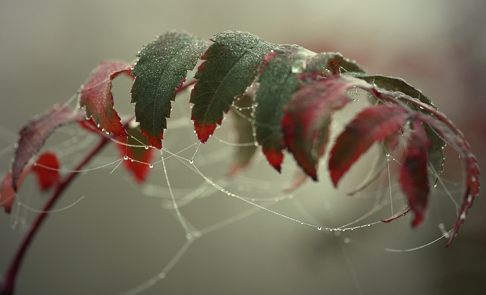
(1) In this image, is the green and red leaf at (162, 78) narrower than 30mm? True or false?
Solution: true
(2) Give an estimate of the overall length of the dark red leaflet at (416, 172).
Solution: approx. 26mm
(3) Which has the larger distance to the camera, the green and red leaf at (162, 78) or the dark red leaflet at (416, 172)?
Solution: the green and red leaf
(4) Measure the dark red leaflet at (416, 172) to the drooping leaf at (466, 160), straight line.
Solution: approx. 16mm
